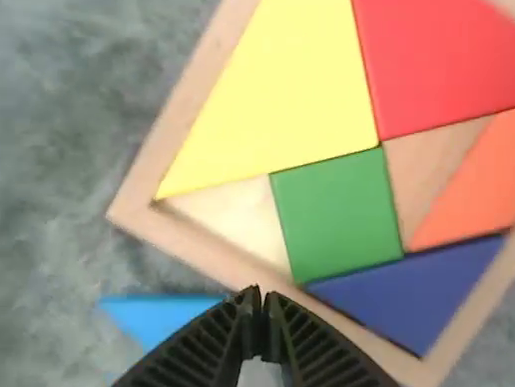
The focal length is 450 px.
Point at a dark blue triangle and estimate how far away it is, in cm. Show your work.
Location: (404, 299)
Opposite edges: (404, 259), (430, 348)
Apparent size = sqrt((430 - 404)**2 + (348 - 259)**2) = 93 px
True size ~ 3.3 cm
Distance = focal length * true size / apparent size = 450 * 3.3 / 93 = 16.0 cm
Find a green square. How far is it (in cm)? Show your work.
Location: (333, 203)
Opposite edges: (325, 161), (352, 271)
Apparent size = sqrt((352 - 325)**2 + (271 - 161)**2) = 113 px
True size ~ 3.8 cm
Distance = focal length * true size / apparent size = 450 * 3.8 / 113 = 15.1 cm
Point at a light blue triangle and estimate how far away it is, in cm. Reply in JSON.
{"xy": [148, 318], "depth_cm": 14.8}
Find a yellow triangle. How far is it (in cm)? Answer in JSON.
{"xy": [287, 104], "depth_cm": 14.0}
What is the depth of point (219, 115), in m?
0.139
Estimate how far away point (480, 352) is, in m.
0.165
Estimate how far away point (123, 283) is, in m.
0.152
